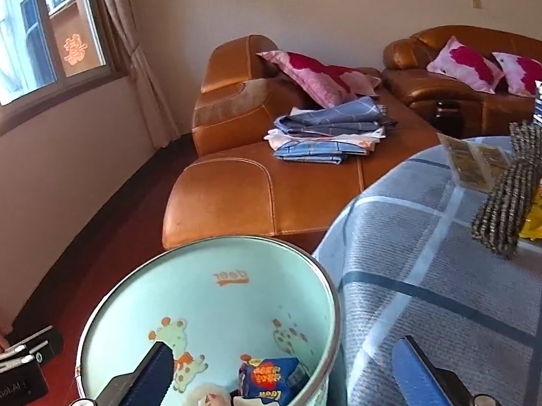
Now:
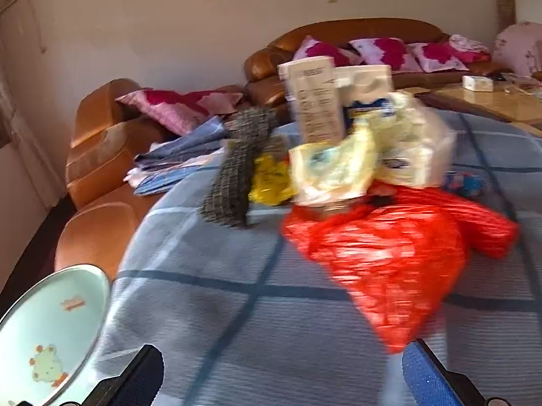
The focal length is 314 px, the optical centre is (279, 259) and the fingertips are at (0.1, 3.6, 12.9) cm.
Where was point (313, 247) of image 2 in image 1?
out of view
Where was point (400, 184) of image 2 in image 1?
out of view
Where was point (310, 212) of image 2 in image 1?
out of view
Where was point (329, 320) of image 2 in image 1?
out of view
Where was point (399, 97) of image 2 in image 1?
out of view
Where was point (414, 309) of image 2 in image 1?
out of view
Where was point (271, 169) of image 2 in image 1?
[536, 199]
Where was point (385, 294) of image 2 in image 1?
out of view
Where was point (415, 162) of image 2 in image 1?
out of view
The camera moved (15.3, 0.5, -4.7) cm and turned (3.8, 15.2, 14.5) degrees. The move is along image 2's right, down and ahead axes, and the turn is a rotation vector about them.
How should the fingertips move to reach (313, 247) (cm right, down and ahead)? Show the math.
Match in image 1: out of view, so can't triangulate
Depth ≈ 22.8 cm
Right of the camera = (x - centre x) × depth / focal length = (313 - 279) × 22.8 / 314 = 2.5 cm
Down from the camera = (y - centre y) × depth / focal length = (247 - 259) × 22.8 / 314 = -0.9 cm
Offset = (right, down, depth) - fingertips = (2.5, -0.9, 22.8) - (0.1, 3.6, 12.9) = (2.4, -4.5, 9.9) cm
Between the fingers? no
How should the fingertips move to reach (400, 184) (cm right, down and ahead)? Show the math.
Match in image 1: out of view, so can't triangulate
Depth ≈ 21.8 cm
Right of the camera ≈ 9.1 cm
Down from the camera ≈ -5.7 cm
Offset = (right, down, depth) - fingertips = (9.1, -5.7, 21.8) - (0.1, 3.6, 12.9) = (9.0, -9.3, 8.9) cm
Between the fingers? no
